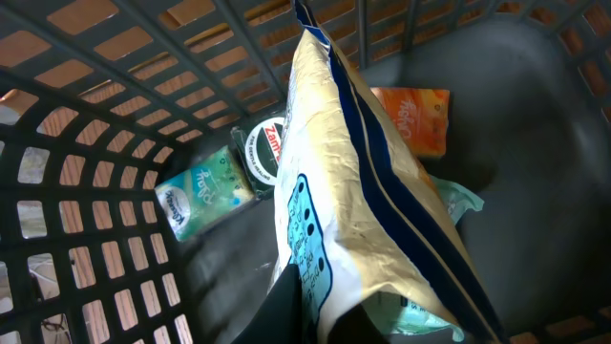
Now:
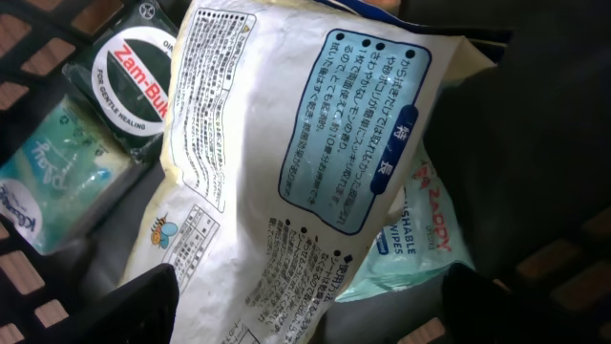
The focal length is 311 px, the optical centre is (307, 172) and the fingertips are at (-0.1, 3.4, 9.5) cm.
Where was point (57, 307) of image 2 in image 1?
[171, 278]
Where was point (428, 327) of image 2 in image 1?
out of view
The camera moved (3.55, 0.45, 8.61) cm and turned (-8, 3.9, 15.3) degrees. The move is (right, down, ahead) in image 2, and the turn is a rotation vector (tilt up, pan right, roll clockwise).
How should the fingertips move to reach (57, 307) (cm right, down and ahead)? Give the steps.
In image 1: (171, 278)
Lens distortion: small
Corrected for the turn = (171, 278) rotated by (8, -3.9, -15.3) degrees = (179, 268)
Disparity in x = 179 - 57 = 122 px
Pixels from centre = 179 - 307 = -128 px
Depth = (focal length × move right - pixels from centre × move ahead) / disparity = (311 × 3.55 - (-128) × 8.61) / 122 = (1104.05 - (-1102.08)) / 122 = 2206.13 / 122 = 18.1 cm
Right of the camera ≈ -14.8 cm
Down from the camera ≈ 7.9 cm
From the fingertips = (right, down, depth) - fingertips = (-14.8, 7.9, 18.1) - (-0.1, 3.4, 9.5) = (-14.7, 4.5, 8.6) cm
Between the fingers? no
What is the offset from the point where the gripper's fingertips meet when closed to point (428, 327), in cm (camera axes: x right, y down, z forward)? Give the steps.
In image 1: out of view, so can't triangulate
Depth by eye ≈ 15.5 cm
Right of the camera = (x - centre x) × depth / focal length = (428 - 307) × 15.5 / 311 = 6.0 cm
Down from the camera = (y - centre y) × depth / focal length = (327 - 172) × 15.5 / 311 = 7.7 cm
From the fingertips = (right, down, depth) - fingertips = (6.0, 7.7, 15.5) - (-0.1, 3.4, 9.5) = (6.1, 4.3, 6.0) cm
Between the fingers? no
